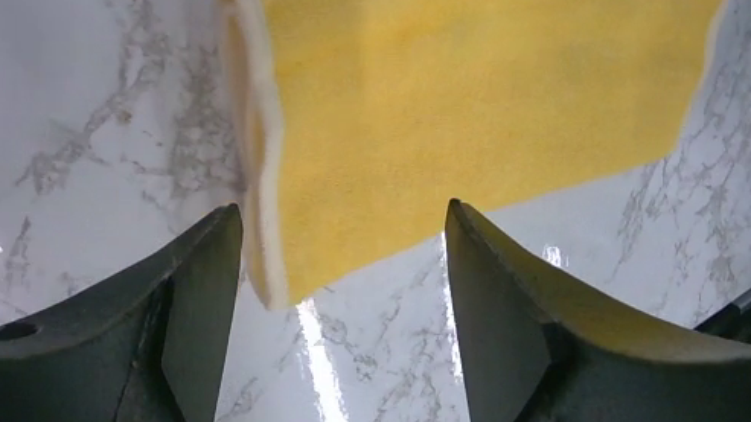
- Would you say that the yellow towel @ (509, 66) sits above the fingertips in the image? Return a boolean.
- true
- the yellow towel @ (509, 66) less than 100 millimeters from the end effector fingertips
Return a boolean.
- false
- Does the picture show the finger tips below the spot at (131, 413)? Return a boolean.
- false
